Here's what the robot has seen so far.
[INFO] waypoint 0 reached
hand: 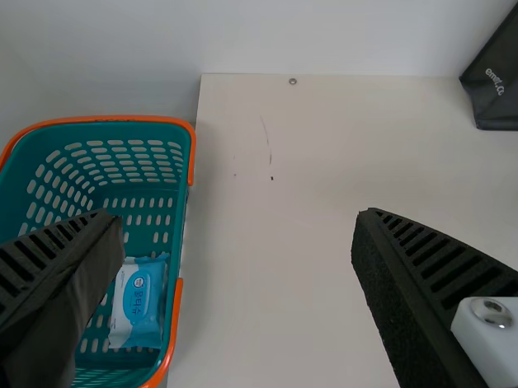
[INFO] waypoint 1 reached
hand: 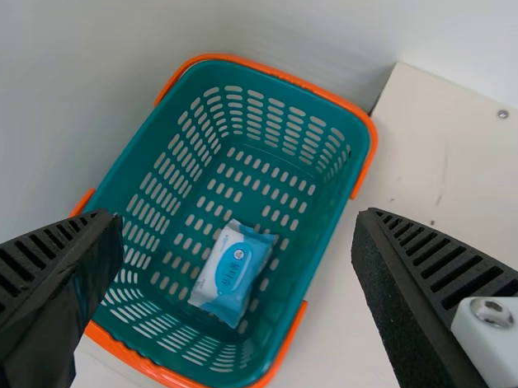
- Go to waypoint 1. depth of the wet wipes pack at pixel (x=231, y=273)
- Maybe 0.479 meters.
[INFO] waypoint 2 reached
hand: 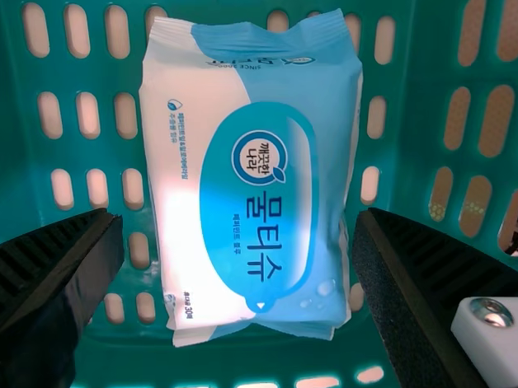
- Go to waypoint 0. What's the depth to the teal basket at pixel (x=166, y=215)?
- Looks like 0.624 meters.
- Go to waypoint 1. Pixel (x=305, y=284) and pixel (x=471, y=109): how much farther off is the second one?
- Close to 0.139 meters.
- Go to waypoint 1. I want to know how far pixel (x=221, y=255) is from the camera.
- About 0.491 meters.
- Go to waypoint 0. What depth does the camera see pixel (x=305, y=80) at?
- The depth is 0.591 meters.
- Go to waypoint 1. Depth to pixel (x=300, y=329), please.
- It's roughly 0.376 meters from the lens.
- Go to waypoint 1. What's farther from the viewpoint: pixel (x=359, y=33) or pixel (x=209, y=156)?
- Pixel (x=209, y=156) is further away.
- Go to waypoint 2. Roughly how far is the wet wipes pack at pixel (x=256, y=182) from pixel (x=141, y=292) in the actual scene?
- I'd say 0.112 meters.
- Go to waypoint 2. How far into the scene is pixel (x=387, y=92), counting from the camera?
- 0.164 meters, roughly.
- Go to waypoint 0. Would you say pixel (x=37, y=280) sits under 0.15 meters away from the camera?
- Yes.
